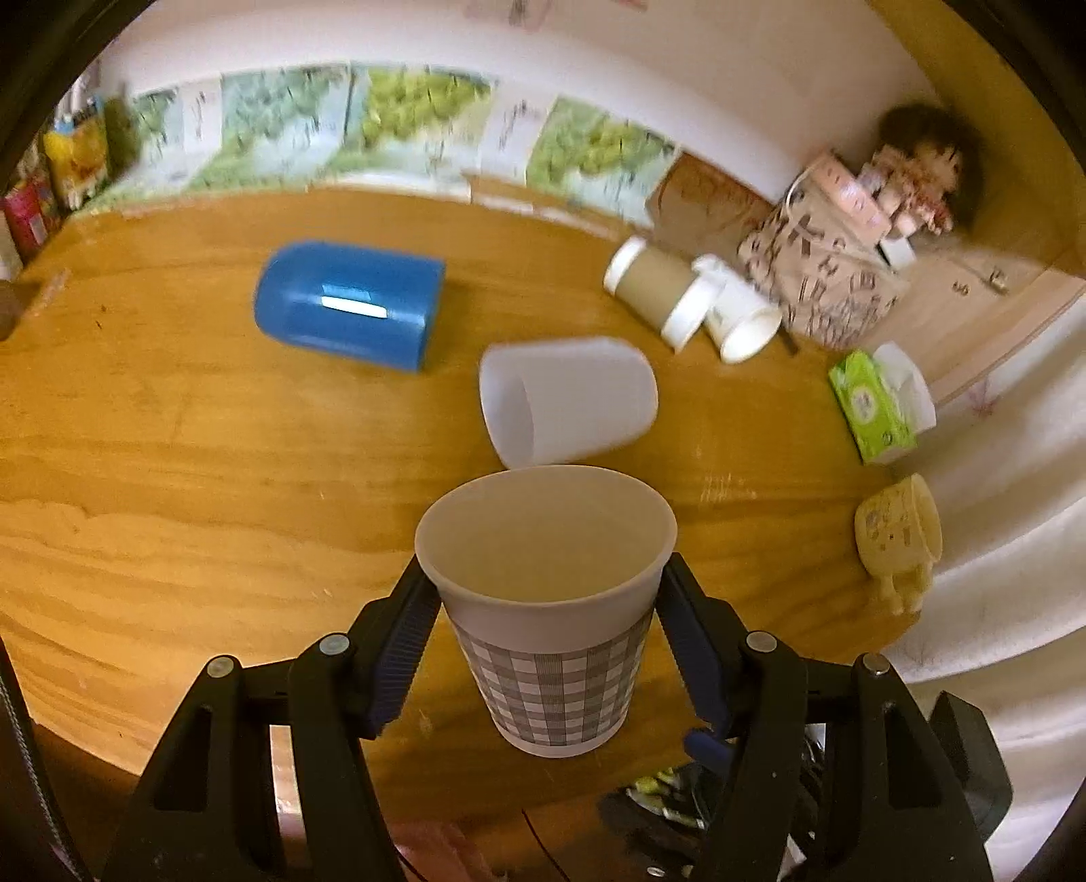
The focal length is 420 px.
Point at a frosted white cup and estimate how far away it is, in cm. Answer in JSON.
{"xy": [556, 399], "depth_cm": 20.1}
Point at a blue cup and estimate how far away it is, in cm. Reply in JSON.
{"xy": [367, 304], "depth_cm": 18.6}
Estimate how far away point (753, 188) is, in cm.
40.6
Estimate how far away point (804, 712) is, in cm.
5.1
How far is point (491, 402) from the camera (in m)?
0.23
